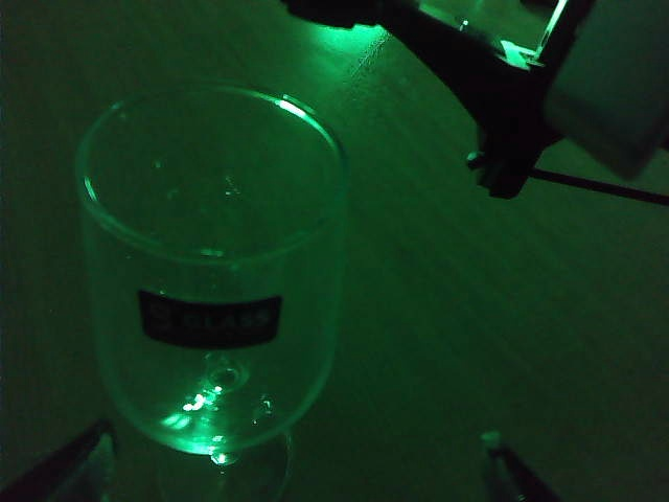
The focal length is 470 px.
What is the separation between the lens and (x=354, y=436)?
29.2cm

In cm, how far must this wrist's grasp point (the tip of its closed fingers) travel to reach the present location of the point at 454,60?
12.5

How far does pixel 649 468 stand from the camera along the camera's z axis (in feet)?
1.017

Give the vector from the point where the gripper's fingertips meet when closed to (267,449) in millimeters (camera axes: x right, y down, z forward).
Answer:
(-35, 77, 184)

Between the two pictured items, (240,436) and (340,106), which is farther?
(340,106)

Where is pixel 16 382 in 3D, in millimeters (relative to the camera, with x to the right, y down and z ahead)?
(-194, 77, 281)

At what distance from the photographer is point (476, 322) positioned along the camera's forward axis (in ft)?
1.176

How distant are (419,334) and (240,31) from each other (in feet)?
1.404

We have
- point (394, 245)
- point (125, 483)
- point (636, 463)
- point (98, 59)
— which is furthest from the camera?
point (98, 59)

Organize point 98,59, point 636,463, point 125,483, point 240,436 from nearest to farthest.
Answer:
1. point 240,436
2. point 125,483
3. point 636,463
4. point 98,59

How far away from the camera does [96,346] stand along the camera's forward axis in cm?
30.3

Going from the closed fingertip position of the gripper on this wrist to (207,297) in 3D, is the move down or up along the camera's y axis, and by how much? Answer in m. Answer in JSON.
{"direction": "up", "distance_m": 0.029}

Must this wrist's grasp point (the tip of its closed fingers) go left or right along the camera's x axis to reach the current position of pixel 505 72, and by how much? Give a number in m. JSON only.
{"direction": "right", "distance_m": 0.060}

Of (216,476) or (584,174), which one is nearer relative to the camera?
(216,476)

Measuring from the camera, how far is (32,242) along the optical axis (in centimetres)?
34.2

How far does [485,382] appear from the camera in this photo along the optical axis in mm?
329

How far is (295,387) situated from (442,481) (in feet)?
0.627

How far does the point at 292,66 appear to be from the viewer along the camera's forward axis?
538mm

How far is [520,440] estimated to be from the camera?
0.307 meters

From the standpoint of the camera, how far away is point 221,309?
95mm

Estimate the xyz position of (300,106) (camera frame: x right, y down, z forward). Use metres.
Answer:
(-0.044, -0.151, 0.489)

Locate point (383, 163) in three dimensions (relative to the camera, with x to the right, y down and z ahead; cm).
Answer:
(3.8, -8.5, 45.7)

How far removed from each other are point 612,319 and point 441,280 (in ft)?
0.461

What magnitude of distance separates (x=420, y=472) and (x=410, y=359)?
0.239 feet

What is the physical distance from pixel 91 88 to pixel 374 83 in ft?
0.961

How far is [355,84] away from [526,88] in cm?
41.2

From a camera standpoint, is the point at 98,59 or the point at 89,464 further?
the point at 98,59
